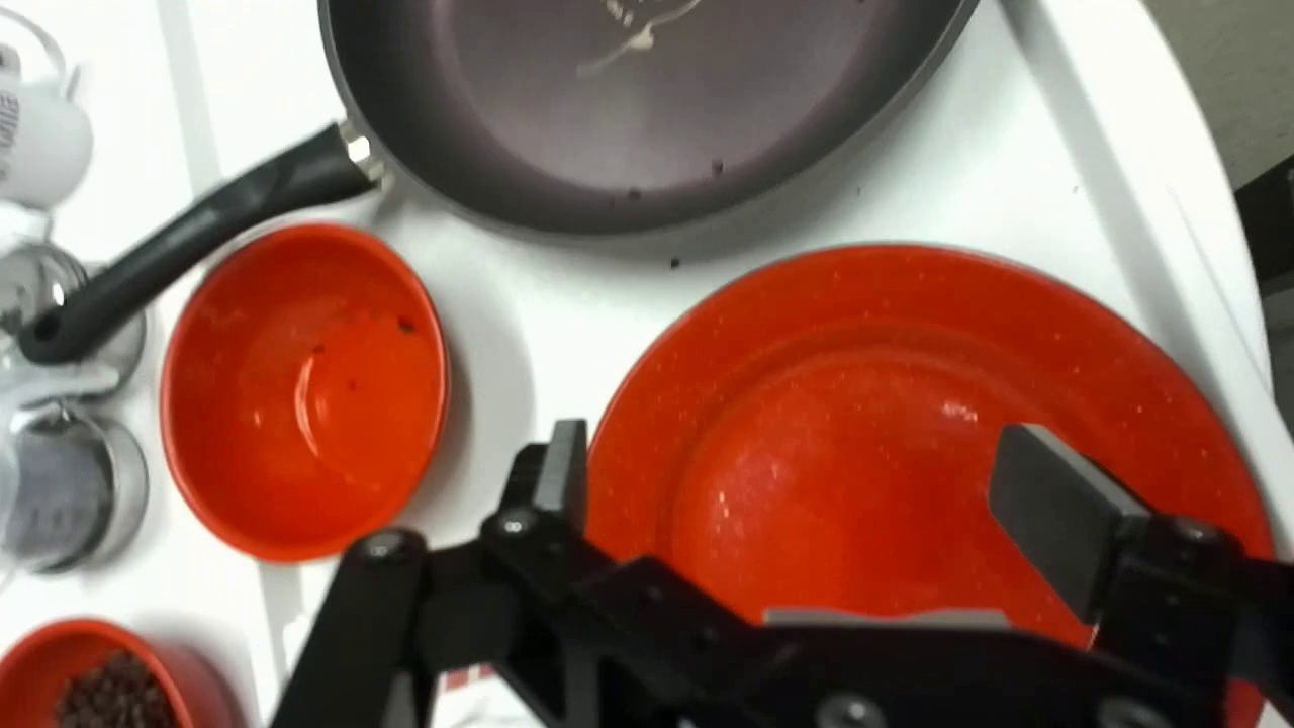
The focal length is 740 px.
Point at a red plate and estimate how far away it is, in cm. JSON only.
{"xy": [811, 411], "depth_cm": 32.1}
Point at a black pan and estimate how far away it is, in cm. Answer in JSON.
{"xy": [594, 117], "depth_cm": 35.9}
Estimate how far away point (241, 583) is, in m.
0.38
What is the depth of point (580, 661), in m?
0.10
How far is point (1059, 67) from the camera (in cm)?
31.7
